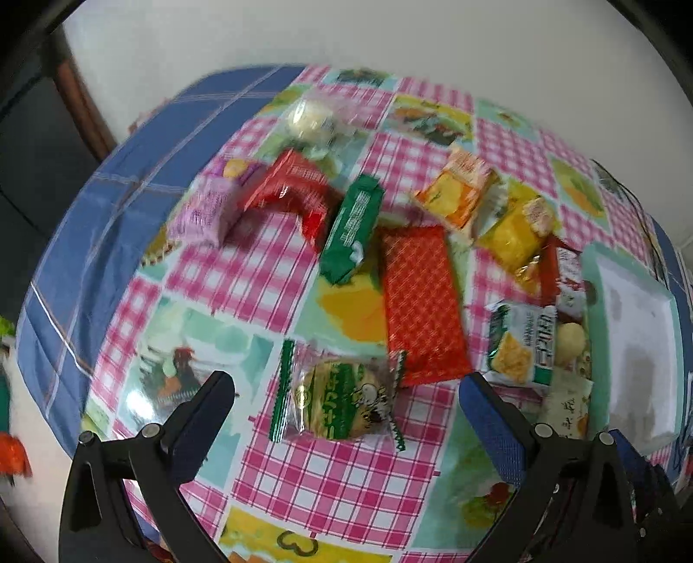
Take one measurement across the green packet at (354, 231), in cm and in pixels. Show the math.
True span: about 2.5 cm
Edges: (334, 223), (370, 237)
Span in the image = sqrt((370 - 334)^2 + (237 - 223)^2) = 39 px
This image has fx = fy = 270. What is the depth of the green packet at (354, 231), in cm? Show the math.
Distance from the camera = focal length * true span / span in the image = 270 * 2.5 / 39 = 17.3 cm
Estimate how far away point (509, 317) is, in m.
0.159
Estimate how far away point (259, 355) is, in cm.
17.3
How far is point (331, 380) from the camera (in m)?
0.148
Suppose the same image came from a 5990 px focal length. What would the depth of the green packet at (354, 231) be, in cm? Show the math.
Distance from the camera = focal length * true span / span in the image = 5990 * 2.5 / 39 = 384.0 cm
